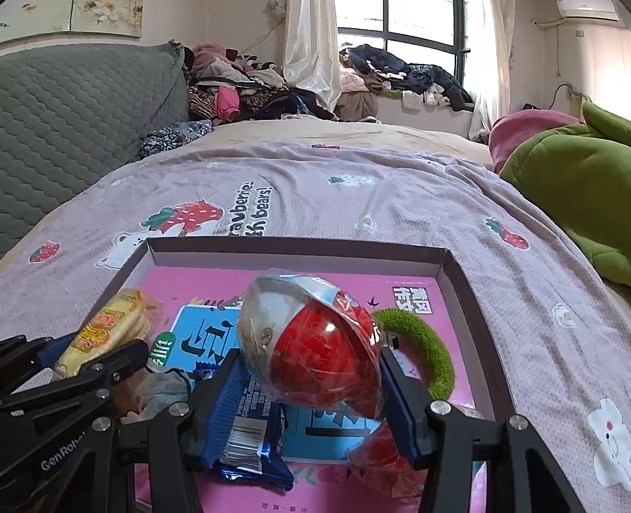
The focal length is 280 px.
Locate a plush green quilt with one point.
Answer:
(585, 201)

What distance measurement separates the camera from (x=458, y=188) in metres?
0.44

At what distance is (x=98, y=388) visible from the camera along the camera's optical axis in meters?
0.09

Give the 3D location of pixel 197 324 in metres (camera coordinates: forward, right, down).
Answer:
(0.202, -0.094, 0.052)

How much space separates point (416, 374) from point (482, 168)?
558mm

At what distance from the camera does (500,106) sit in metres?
1.79

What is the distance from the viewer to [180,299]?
223 mm

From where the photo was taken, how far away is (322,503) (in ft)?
0.33

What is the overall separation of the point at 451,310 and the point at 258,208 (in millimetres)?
267

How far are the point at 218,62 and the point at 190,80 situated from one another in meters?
0.20

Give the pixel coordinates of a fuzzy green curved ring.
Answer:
(422, 346)

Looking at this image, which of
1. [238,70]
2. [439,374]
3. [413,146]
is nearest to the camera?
[439,374]

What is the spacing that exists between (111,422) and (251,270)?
20.0cm

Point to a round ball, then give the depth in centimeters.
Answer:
[313, 351], 8.8 centimeters

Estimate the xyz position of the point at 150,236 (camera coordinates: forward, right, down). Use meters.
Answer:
(0.314, -0.213, -0.031)

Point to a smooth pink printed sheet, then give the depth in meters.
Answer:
(205, 283), 0.240 meters

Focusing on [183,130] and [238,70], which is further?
[238,70]

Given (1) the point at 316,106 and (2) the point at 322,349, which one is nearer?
(2) the point at 322,349

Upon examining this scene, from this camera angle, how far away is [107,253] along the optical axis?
0.28 meters

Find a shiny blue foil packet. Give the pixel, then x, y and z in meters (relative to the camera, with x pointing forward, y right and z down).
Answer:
[248,437], at (0.110, -0.032, 0.086)

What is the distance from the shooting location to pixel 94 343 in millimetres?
121

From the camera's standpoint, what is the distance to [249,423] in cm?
11.7
